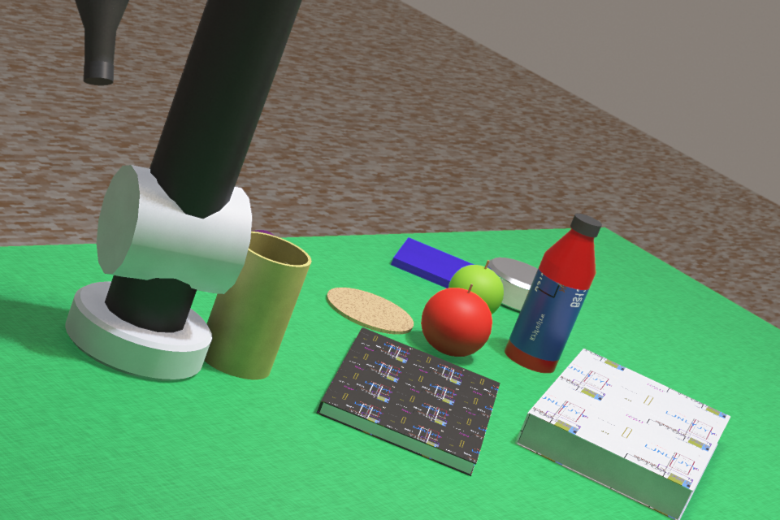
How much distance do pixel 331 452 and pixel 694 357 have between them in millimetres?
727

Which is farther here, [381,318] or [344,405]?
[381,318]

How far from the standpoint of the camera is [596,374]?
1919 millimetres

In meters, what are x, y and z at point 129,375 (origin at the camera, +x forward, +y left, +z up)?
(1.600, 0.221, -0.098)

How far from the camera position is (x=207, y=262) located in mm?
1592

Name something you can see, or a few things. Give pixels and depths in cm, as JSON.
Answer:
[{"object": "bottle", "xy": [555, 298], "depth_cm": 194.0}]

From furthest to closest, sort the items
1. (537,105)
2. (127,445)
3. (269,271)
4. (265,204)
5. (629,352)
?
(537,105), (265,204), (629,352), (269,271), (127,445)

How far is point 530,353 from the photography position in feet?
6.431

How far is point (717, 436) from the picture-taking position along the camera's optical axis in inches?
73.87

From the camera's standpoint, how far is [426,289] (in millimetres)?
2085

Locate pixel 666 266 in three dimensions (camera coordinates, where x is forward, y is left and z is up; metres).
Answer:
(2.528, -0.371, -0.008)

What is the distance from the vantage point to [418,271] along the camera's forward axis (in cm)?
211.4

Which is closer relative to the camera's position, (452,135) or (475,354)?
(475,354)

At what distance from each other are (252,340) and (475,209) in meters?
3.531

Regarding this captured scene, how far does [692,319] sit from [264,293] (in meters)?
0.844

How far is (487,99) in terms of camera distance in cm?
649.1

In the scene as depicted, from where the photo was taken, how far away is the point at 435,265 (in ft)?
7.031

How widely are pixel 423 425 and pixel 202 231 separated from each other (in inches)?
10.91
